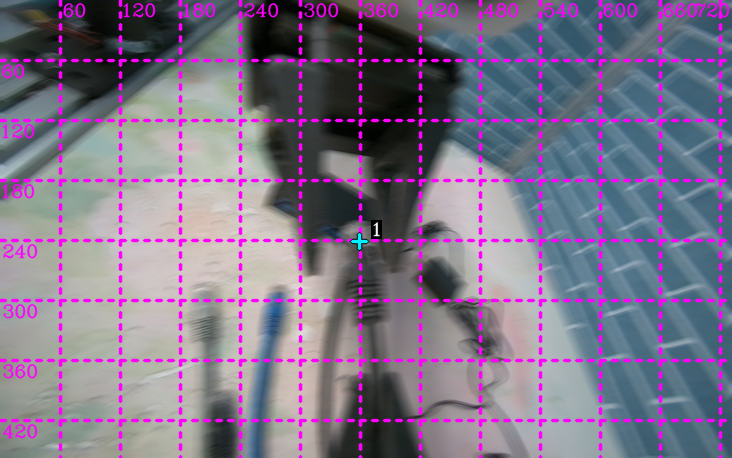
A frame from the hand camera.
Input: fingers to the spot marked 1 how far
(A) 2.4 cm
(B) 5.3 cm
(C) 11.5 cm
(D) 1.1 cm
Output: B
